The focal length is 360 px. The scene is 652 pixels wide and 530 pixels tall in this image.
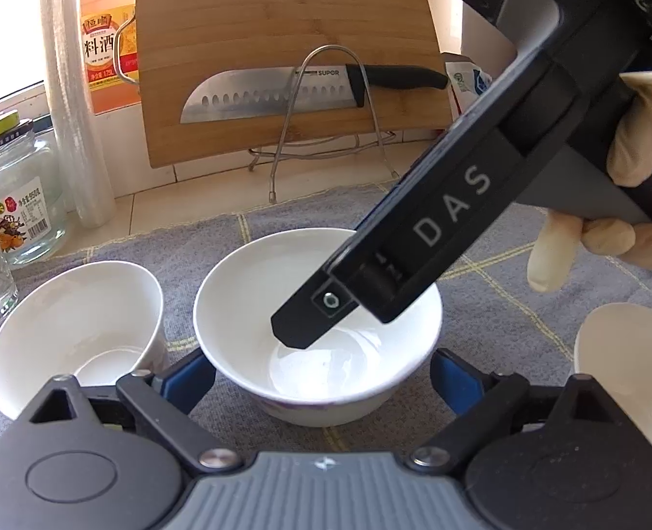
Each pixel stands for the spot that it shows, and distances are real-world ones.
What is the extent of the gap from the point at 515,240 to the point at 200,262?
266mm

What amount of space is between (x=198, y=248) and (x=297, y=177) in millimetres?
159

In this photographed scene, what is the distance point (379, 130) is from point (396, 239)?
329 mm

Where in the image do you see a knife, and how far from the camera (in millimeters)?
[270, 95], 313 millimeters

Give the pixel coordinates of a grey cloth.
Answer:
(279, 221)

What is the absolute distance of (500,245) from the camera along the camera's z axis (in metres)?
0.281

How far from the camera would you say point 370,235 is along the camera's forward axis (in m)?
0.078

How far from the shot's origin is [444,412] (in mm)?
162

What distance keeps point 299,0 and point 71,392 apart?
1.286ft

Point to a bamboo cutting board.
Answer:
(279, 27)

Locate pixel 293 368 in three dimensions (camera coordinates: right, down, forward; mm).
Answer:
(-16, 51, 171)

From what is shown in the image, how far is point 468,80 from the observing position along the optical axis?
1.397 feet

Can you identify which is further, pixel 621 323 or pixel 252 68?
pixel 252 68

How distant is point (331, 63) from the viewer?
325mm

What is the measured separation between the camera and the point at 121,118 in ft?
1.085

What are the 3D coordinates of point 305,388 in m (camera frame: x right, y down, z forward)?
(-0.010, 0.058, 0.162)

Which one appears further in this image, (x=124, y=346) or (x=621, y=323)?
(x=124, y=346)

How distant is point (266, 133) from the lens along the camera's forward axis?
0.325 meters

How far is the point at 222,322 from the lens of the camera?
6.28 inches
